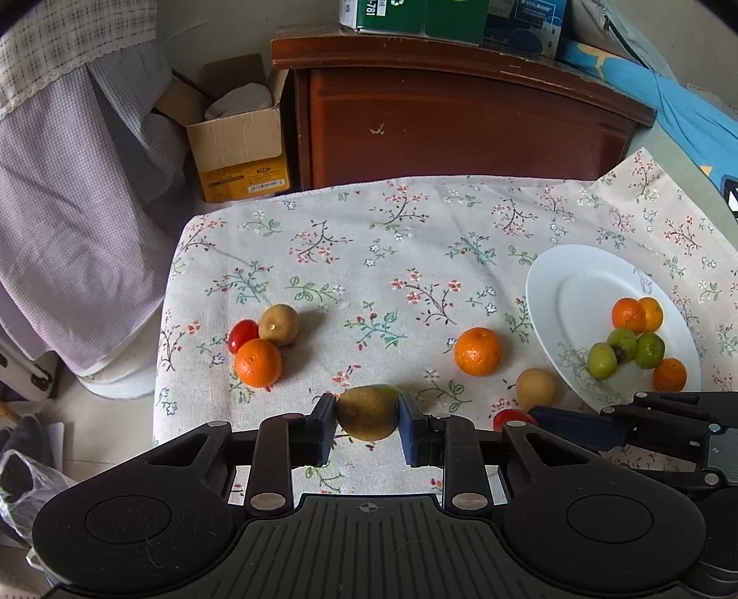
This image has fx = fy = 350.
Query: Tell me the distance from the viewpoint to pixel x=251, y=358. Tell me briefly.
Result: The distance between the lens and pixel x=251, y=358 is 195 millimeters.
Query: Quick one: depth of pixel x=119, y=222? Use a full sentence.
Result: In this image, the depth of pixel x=119, y=222 is roughly 326 millimeters.
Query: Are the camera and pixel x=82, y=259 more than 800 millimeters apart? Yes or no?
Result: no
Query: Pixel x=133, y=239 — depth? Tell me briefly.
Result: Looking through the camera, pixel x=133, y=239 is about 351 millimeters away.
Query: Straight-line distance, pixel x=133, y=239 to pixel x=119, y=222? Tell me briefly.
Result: The distance from pixel x=133, y=239 to pixel x=119, y=222 is 31 millimeters.
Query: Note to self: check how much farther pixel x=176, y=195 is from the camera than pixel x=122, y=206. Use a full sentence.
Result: From the camera, pixel x=176, y=195 is more distant than pixel x=122, y=206 by 102 millimeters.
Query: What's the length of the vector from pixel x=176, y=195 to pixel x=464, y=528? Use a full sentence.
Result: A string stretched from pixel x=176, y=195 to pixel x=464, y=528 would measure 515 millimeters.
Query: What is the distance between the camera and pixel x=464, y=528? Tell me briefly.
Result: The camera depth at pixel x=464, y=528 is 52 millimeters.
